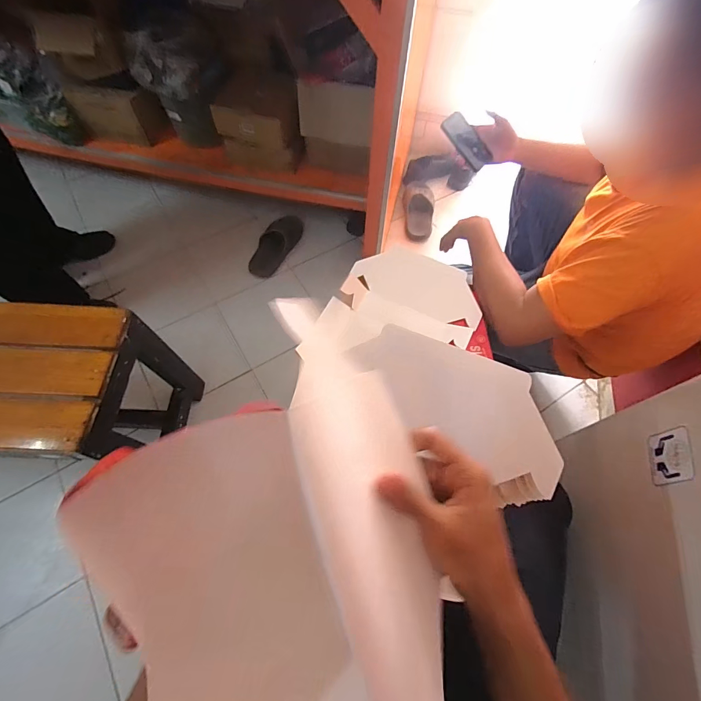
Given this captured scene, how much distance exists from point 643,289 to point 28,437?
4.105 ft

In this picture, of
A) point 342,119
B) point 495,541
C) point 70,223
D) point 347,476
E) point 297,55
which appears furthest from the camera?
point 70,223

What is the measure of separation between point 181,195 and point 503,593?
1512mm

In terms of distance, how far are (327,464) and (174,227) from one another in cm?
135.4

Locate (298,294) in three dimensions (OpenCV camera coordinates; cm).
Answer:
(-18.5, -19.9, 133.0)

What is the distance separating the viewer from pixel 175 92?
106.2 centimetres

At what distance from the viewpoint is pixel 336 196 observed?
1252mm

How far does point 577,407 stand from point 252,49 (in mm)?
1464

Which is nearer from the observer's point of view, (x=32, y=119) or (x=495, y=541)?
(x=495, y=541)

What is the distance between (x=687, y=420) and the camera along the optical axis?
1.628ft

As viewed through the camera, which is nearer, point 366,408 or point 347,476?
point 347,476

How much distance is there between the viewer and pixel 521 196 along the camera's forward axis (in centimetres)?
104.6

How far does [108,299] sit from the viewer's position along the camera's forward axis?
1.194m

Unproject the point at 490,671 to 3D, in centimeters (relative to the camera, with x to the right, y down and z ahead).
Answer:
(11.0, 25.2, 30.1)

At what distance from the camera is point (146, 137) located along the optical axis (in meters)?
1.220

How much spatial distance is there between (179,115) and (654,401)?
1417mm

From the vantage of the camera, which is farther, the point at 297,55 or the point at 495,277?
the point at 297,55

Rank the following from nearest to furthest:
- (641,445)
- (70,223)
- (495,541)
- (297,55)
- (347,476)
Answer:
(347,476), (495,541), (641,445), (297,55), (70,223)

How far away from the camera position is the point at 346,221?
1.347 meters

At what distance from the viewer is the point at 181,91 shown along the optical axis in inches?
41.26

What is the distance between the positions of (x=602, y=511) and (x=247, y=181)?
4.149 feet

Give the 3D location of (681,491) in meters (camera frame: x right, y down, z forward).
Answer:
(0.421, 0.180, 0.485)

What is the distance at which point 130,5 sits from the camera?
3.017 feet
